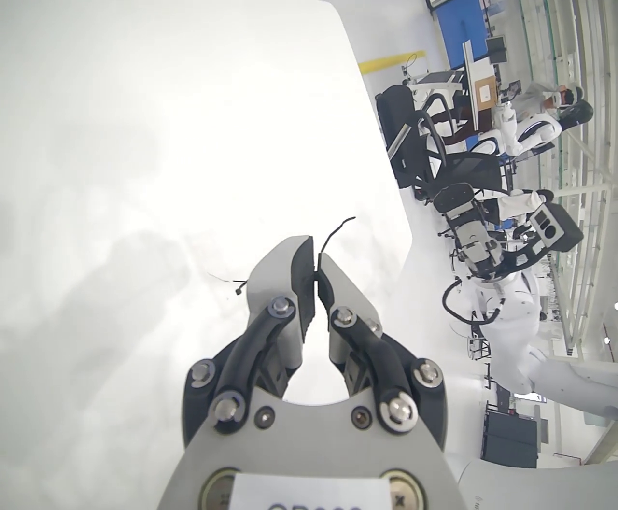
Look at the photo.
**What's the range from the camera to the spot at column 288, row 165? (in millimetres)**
316

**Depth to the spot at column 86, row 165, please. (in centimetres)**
15.5

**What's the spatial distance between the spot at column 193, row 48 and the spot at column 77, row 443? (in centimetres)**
34.5

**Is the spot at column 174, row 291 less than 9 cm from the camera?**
no

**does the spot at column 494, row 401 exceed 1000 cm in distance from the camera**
no

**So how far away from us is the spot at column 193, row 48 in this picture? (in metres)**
0.216

